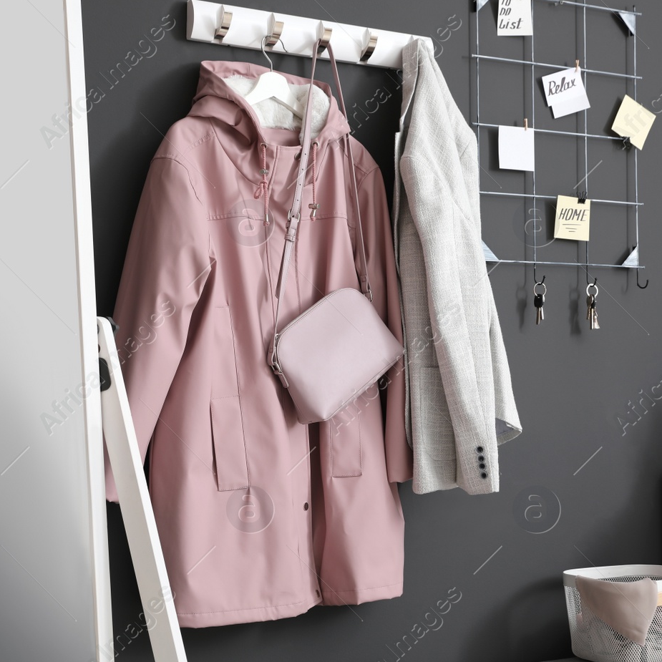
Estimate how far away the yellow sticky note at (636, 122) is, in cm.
232.8
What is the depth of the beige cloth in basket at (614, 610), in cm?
190.2
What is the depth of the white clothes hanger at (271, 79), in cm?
186.1
